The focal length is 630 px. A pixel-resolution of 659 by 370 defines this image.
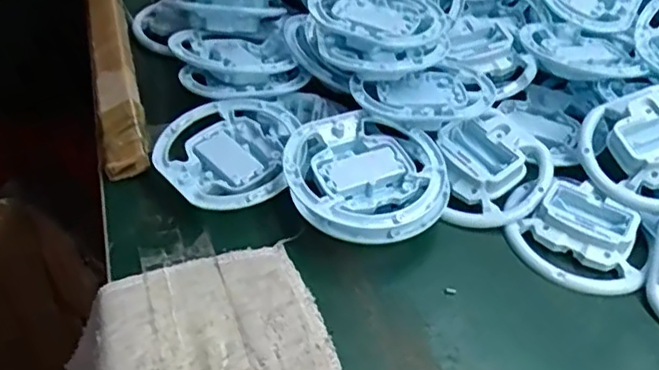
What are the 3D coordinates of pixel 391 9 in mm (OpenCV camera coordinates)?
(51, -146, 521)

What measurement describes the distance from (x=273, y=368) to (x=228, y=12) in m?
0.328

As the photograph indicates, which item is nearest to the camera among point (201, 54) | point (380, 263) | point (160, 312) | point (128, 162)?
point (160, 312)

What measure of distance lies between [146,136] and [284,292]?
179 millimetres

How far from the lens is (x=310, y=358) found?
34.1cm

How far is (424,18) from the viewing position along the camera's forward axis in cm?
51.1

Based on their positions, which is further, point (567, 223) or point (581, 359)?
point (567, 223)

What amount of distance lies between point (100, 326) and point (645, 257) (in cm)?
35.1

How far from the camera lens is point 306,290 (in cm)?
38.1

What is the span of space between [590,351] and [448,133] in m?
0.179

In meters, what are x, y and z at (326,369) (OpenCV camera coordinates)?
(-0.001, 0.099, 0.337)

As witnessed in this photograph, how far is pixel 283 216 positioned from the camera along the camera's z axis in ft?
1.361

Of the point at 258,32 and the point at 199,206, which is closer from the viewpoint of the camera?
the point at 199,206

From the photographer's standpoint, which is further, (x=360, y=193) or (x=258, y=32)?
(x=258, y=32)

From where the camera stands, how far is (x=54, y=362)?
812mm

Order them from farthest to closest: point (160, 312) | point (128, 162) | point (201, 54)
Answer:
point (201, 54) → point (128, 162) → point (160, 312)

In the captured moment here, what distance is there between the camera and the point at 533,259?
41.0cm

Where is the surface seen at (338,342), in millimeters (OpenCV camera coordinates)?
(5, 89, 355)

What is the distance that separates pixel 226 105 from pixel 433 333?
235 millimetres

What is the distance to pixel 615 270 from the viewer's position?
40.5 centimetres

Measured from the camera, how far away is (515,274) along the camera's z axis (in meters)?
0.405

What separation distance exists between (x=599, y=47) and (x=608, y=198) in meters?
0.171

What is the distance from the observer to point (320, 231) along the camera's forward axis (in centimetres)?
41.0
